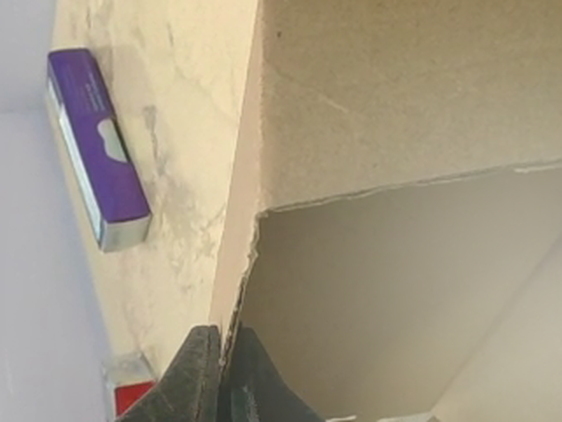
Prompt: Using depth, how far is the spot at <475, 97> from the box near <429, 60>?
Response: 9 mm

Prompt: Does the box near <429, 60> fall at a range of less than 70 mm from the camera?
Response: no

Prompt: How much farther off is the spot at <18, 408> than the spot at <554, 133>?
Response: 653 mm

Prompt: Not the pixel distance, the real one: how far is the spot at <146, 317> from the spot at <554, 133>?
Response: 571 mm

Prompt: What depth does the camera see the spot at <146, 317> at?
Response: 630 mm

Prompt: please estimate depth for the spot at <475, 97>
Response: 98 mm

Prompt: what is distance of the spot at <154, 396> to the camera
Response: 101 mm

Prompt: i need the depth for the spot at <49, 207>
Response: 862 mm

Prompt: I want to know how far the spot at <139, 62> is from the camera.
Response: 527 mm

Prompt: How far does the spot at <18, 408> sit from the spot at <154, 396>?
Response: 730 mm

